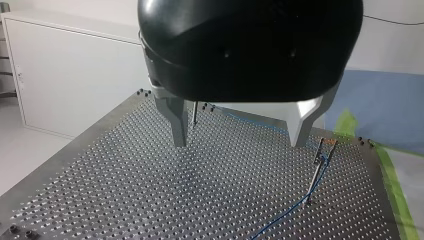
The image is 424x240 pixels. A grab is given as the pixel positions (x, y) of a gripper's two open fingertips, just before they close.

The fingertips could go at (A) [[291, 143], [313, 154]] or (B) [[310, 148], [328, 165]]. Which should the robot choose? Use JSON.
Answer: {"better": "B", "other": "finger_hits_object"}

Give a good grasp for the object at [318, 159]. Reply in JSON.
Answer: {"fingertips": [[309, 153], [327, 162]]}

